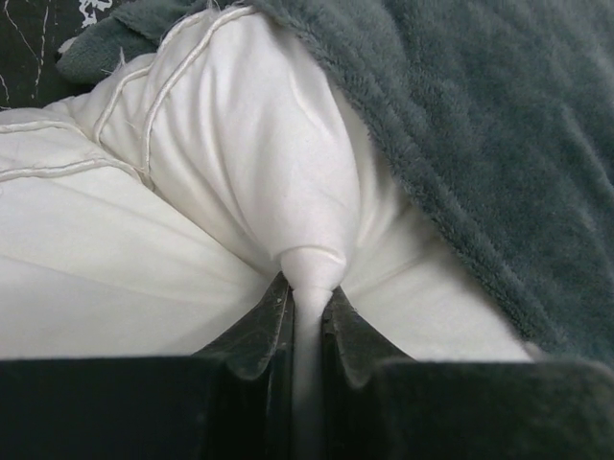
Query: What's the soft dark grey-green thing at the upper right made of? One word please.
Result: Fabric
Query: which of the point at (280,355) and the point at (294,72) does the camera see from farther away
Result: the point at (294,72)
Query: Estimate depth: the point at (303,259).
Result: 14.6 centimetres
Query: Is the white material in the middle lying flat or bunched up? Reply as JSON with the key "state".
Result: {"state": "bunched up"}
Query: What's the camera's distance to the point at (175,172)?
Result: 19.0 centimetres
Query: Along the viewing direction, how far away is the spot at (59,268)?
Result: 18.6 centimetres
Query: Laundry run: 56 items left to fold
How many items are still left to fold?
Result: There are 56 items left to fold.
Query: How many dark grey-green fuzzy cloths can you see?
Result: I can see one dark grey-green fuzzy cloth.
